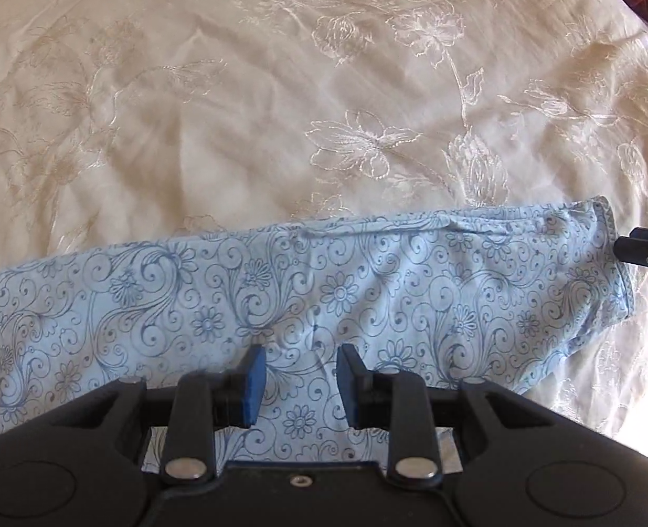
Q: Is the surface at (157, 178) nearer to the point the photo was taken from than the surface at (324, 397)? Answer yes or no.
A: No.
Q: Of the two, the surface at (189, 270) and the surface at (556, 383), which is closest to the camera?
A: The surface at (189, 270).
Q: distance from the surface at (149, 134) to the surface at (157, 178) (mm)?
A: Approx. 38 millimeters.
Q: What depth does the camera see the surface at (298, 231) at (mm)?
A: Approx. 207 millimeters.
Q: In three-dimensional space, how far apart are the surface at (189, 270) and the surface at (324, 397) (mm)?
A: Approx. 94 millimeters.
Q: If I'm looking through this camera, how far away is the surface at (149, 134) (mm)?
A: Approx. 232 millimeters.
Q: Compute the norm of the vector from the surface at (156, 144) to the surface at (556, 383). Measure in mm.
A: Approx. 314 millimeters.
